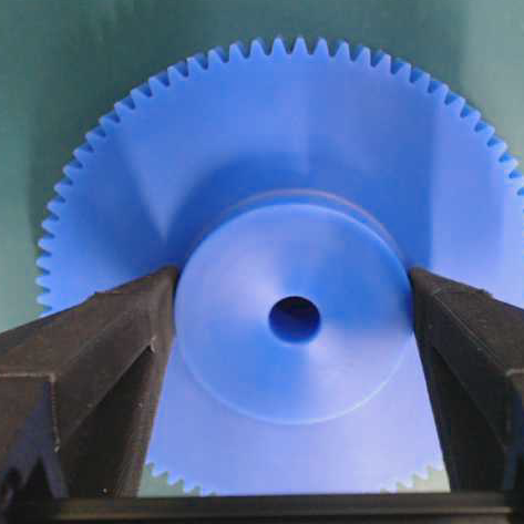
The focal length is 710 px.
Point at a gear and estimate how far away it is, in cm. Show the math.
Location: (296, 175)
Edge pixels: (168, 68), (435, 466)
Apparent span = sqrt((435 - 168)**2 + (466 - 68)**2) = 479 px
Physical span ~ 11.6 cm
Distance from the camera = focal length * physical span / apparent span = 710 * 11.6 / 479 = 17.2 cm
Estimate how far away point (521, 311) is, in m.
0.124
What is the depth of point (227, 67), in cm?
15.1
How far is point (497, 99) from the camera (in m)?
0.170
